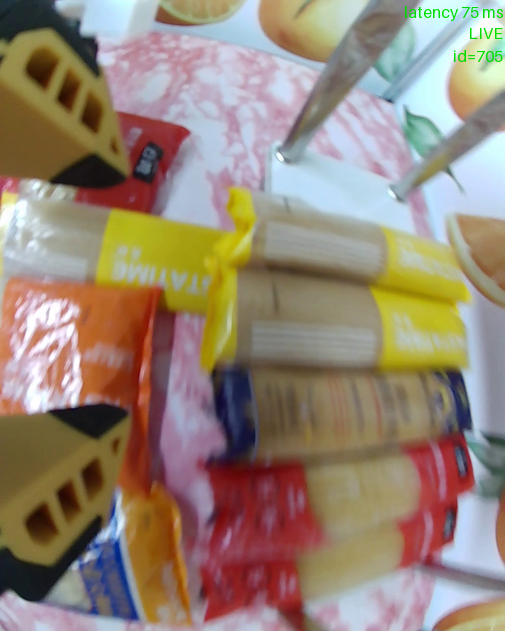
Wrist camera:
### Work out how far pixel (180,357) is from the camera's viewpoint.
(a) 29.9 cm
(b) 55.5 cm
a

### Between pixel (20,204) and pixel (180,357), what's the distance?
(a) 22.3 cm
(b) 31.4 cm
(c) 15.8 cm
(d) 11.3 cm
a

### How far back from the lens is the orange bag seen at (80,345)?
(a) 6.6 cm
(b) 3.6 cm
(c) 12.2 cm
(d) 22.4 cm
d

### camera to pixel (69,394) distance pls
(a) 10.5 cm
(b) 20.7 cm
b

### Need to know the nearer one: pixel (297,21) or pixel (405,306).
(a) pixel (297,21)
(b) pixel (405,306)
b

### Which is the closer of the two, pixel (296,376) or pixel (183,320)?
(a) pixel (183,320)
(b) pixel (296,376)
b

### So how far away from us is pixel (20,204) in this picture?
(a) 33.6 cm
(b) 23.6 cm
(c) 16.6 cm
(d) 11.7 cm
b

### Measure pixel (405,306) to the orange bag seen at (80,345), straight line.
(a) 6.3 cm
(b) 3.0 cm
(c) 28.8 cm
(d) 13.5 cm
c

